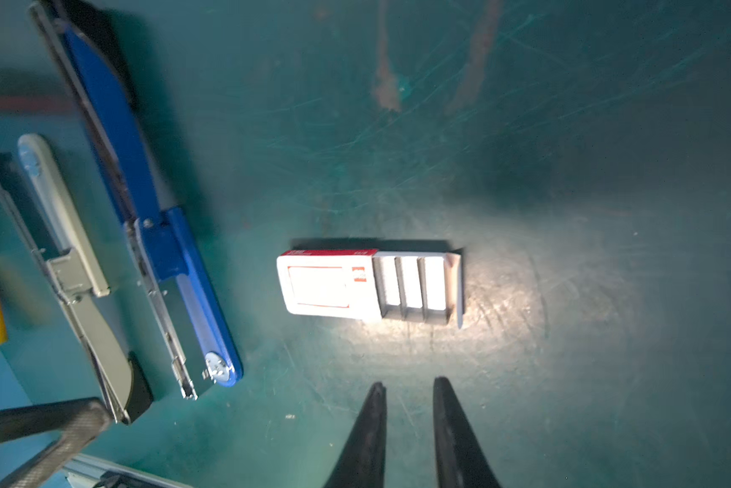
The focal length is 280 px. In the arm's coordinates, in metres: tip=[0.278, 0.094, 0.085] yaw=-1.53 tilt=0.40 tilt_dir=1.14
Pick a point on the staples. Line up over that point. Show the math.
Staples: pixel (411, 285)
Spot straight below the gripper: (447, 291)
Offset right in the picture ~ -0.020 m
Offset up in the picture ~ 0.002 m
Picture right, in the arm's axes = (cos(yaw), sin(yaw)) = (cos(-1.53), sin(-1.53)) = (0.041, -0.999)
Picture up, in the arm's axes = (-sin(yaw), cos(yaw)) = (0.999, 0.041)
Move = offset right * picture right + offset up * picture up = -0.020 * (0.041, -0.999) + 0.002 * (0.999, 0.041) = (0.001, 0.020) m
Goal = tip + move = (0.278, 0.094) + (0.001, 0.020) = (0.279, 0.114) m
Distance to move = sqrt(0.001**2 + 0.020**2) = 0.02002 m
Lined up before moving (within 0.02 m)? 0.02002 >= 0.02, so no
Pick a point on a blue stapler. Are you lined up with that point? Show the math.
Blue stapler: pixel (142, 210)
Spot straight below the gripper: (447, 291)
Offset right in the picture ~ -0.218 m
Offset up in the picture ~ 0.032 m
Picture right, in the arm's axes = (cos(yaw), sin(yaw)) = (cos(-1.53), sin(-1.53)) = (0.041, -0.999)
Picture up, in the arm's axes = (-sin(yaw), cos(yaw)) = (0.999, 0.041)
Move = offset right * picture right + offset up * picture up = -0.218 * (0.041, -0.999) + 0.032 * (0.999, 0.041) = (0.023, 0.219) m
Goal = tip + move = (0.278, 0.094) + (0.023, 0.219) = (0.301, 0.313) m
Distance to move = sqrt(0.023**2 + 0.219**2) = 0.220 m
Lined up (within 0.02 m)? 0.220 >= 0.02, so no
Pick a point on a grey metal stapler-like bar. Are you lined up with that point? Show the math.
Grey metal stapler-like bar: pixel (71, 271)
Spot straight below the gripper: (447, 291)
Offset right in the picture ~ -0.368 m
Offset up in the picture ~ -0.038 m, ignoring height (the point only appears above the landing spot because of the viewpoint)
Picture right, in the arm's axes = (cos(yaw), sin(yaw)) = (cos(-1.53), sin(-1.53)) = (0.041, -0.999)
Picture up, in the arm's axes = (-sin(yaw), cos(yaw)) = (0.999, 0.041)
Move = offset right * picture right + offset up * picture up = -0.368 * (0.041, -0.999) + (-0.038) * (0.999, 0.041) = (-0.053, 0.366) m
Goal = tip + move = (0.278, 0.094) + (-0.053, 0.366) = (0.225, 0.460) m
Distance to move = sqrt((-0.053)**2 + 0.366**2) = 0.370 m
Lined up (within 0.02 m)? 0.370 >= 0.02, so no
